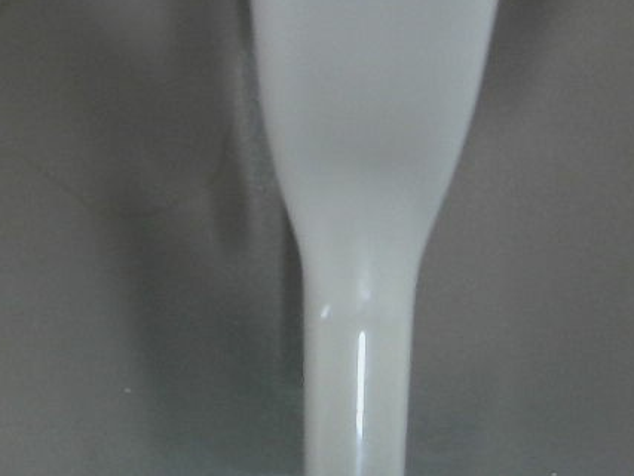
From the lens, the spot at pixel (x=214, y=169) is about 18.5 cm away.
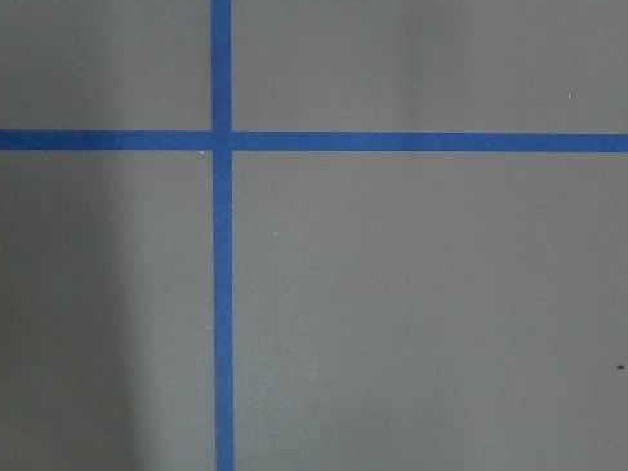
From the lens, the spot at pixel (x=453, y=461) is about 35.2 cm away.
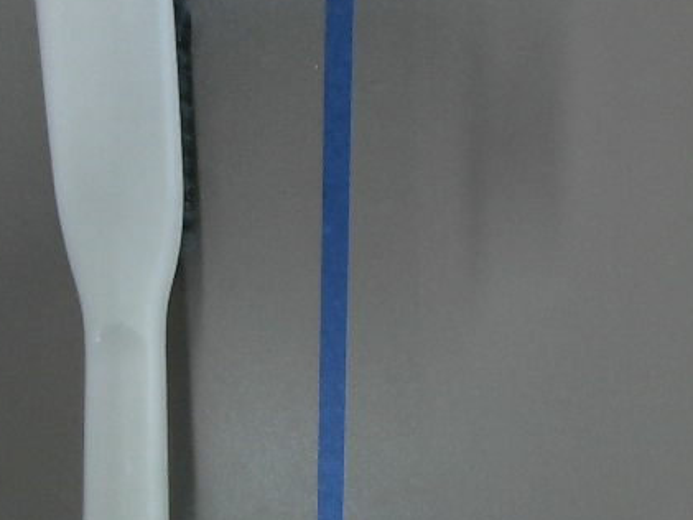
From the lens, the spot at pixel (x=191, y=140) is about 27.4 cm away.
